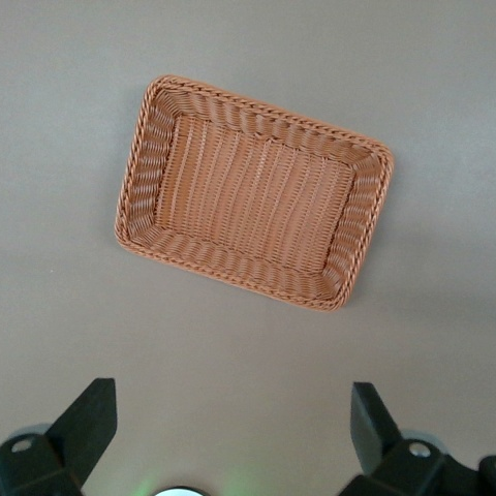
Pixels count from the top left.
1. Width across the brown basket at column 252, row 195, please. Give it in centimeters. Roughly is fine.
about 34 cm
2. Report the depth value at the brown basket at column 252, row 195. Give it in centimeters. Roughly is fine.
about 60 cm
